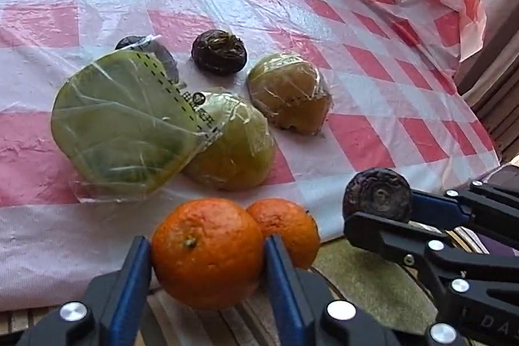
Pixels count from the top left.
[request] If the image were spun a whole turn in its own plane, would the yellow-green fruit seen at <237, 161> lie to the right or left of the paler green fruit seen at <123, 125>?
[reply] Right.
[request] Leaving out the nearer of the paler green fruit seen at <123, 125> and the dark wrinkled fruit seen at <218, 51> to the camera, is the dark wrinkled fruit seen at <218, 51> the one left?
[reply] Yes.
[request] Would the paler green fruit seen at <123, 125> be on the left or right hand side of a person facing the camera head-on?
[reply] Right.
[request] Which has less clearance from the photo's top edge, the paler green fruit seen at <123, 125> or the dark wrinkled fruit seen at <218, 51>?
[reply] The dark wrinkled fruit.
